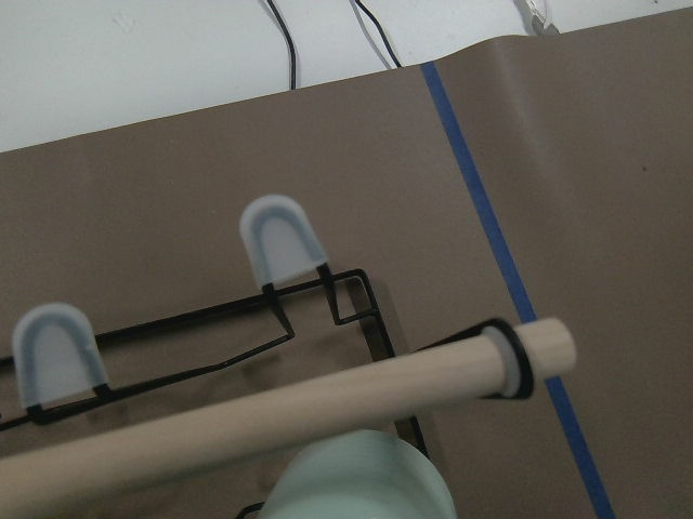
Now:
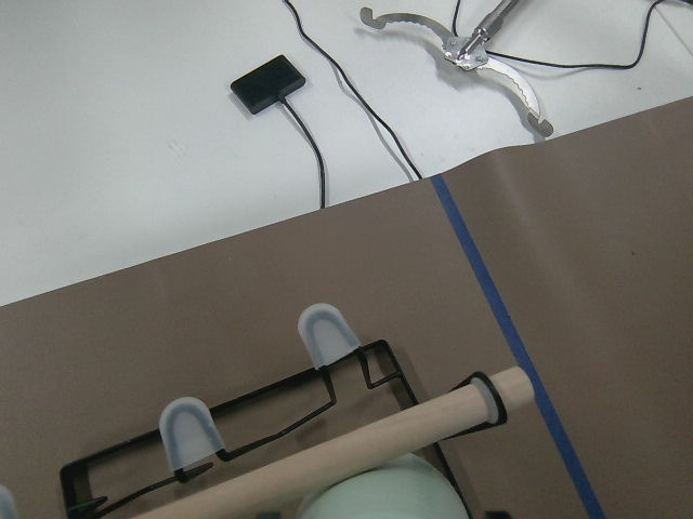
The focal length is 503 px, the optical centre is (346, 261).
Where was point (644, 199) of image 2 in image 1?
[661, 110]
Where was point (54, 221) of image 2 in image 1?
out of view
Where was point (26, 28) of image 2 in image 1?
out of view
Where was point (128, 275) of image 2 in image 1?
[44, 152]
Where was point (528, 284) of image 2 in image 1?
[524, 195]
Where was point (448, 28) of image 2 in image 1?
out of view
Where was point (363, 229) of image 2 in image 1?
[336, 118]
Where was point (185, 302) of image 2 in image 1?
[115, 188]
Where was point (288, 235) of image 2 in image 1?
[246, 118]
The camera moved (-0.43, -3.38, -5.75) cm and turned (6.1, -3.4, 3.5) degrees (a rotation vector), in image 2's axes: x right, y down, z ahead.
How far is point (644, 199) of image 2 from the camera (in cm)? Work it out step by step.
Match in image 1: (661, 110)
Lens distortion: small
Corrected for the turn = (661, 110) rotated by (-6.1, 3.4, -3.5) degrees = (686, 142)
Shift in y = 142 - 199 = -57 px
Pixels from centre = 142 - 261 = -119 px
Depth = (focal length · move down - pixels from centre · move ahead) / shift = (503 · (-3.38) - (-119) · (-5.75)) / (-57) = (-1700.14 - 684.25) / (-57) = -2384.39 / (-57) = 41.8 cm
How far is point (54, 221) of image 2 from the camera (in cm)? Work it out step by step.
Match in image 1: out of view, so can't triangulate
Depth by eye ≈ 51.3 cm
